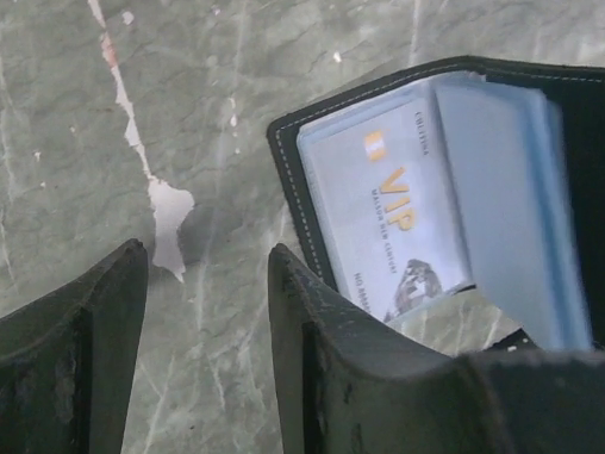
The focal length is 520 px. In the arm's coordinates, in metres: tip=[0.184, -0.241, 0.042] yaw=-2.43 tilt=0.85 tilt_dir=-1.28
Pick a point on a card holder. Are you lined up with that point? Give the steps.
Card holder: at (594, 93)
Where the gripper would land if it went straight down: (166, 228)
Offset right in the picture: about 0.092 m
Offset up in the picture: about 0.046 m
Picture right, in the arm's axes = (cos(yaw), sin(yaw)) = (cos(-2.43), sin(-2.43)) = (-0.757, -0.653)
Picture up, in the arm's axes = (-sin(yaw), cos(yaw)) = (0.653, -0.757)
Move = offset right * picture right + offset up * picture up = 0.092 * (-0.757, -0.653) + 0.046 * (0.653, -0.757) = (-0.040, -0.095) m
Goal = tip + move = (0.184, -0.241) + (-0.040, -0.095) = (0.144, -0.336) m
Distance to move = sqrt((-0.040)^2 + (-0.095)^2) = 0.103 m
Lined up (within 0.02 m)? 0.103 >= 0.02, so no
